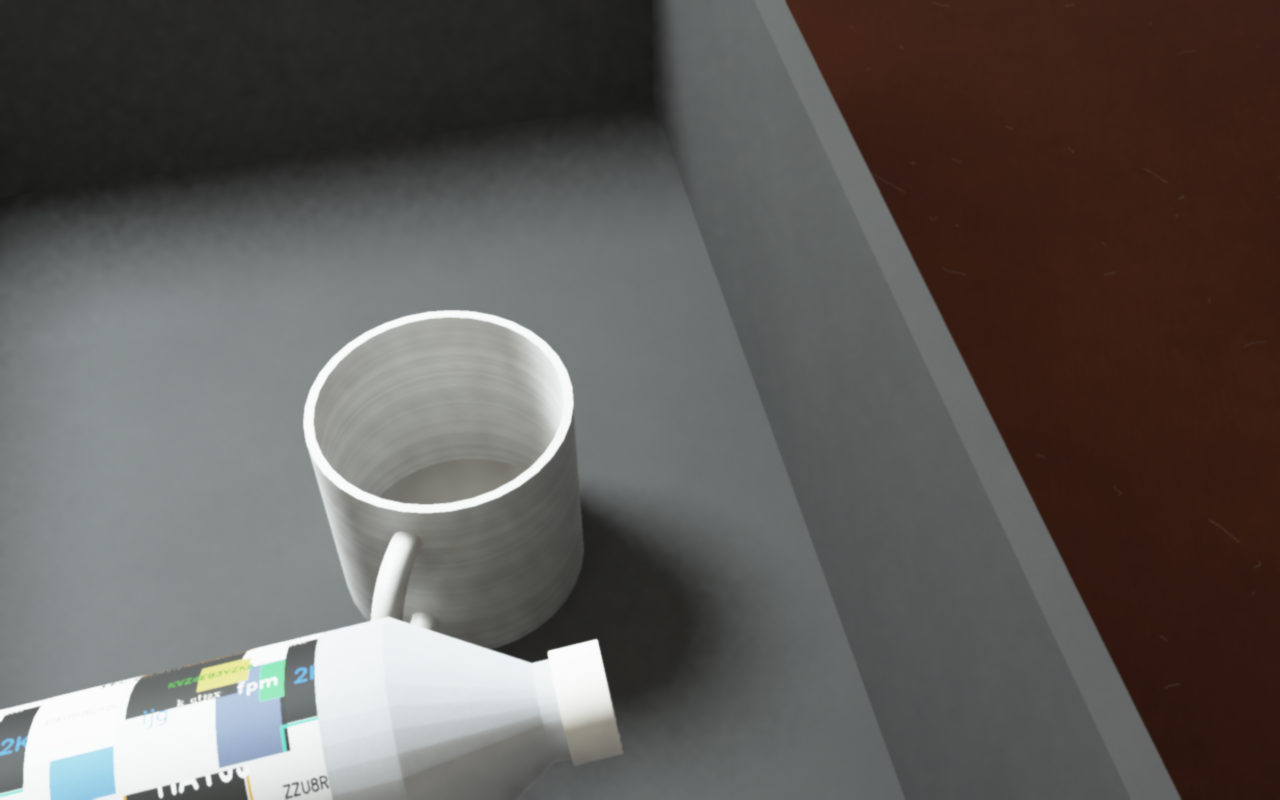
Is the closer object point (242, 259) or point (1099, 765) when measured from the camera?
point (1099, 765)

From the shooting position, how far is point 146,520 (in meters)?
0.57

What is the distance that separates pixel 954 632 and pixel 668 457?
0.20 m

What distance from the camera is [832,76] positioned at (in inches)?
30.06

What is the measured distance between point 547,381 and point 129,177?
0.30 meters

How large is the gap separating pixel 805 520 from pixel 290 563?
7.76 inches

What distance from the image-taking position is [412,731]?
1.157ft

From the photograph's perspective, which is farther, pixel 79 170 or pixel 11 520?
pixel 79 170

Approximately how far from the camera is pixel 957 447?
383 mm

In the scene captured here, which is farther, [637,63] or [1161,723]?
[637,63]

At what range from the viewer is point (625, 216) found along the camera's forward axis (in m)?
0.69

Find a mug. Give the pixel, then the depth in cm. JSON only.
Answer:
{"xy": [447, 445], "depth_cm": 58.1}

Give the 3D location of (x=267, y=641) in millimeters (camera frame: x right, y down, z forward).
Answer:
(-136, 88, 538)

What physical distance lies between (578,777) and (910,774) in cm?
11.1

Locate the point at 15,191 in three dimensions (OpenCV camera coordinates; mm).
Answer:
(-298, -99, 705)

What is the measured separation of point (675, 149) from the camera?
2.321ft

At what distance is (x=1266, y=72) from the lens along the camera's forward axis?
2.494ft

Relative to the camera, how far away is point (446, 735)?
35.7cm
